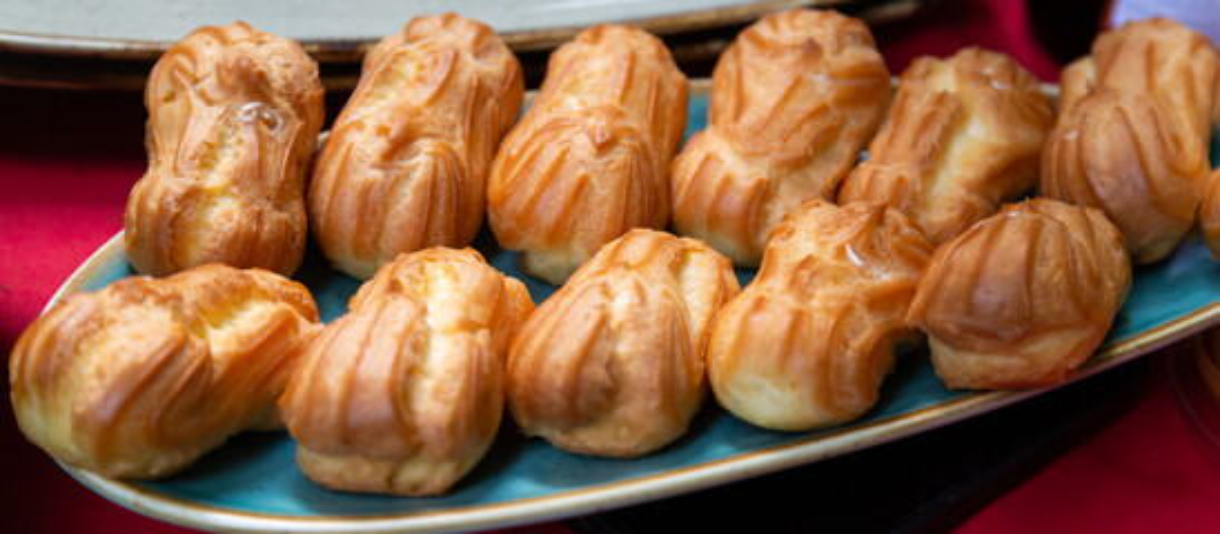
End to end, the glazed pastry near [159, 368] spans about 2.9 in.
In reality, the glazed pastry near [159, 368] is 1.8 in wide.
The camera sees the glazed pastry near [159, 368] at a depth of 14.8 in.
